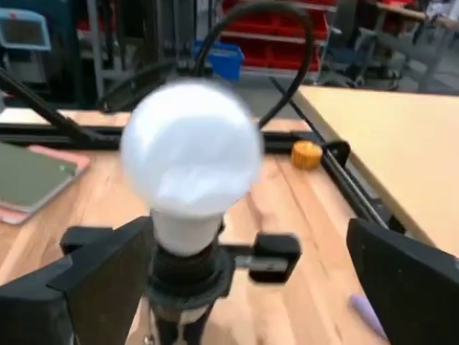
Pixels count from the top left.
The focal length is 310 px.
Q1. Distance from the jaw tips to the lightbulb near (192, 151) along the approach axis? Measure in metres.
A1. 0.015m

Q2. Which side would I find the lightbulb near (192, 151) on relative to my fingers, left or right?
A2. Left

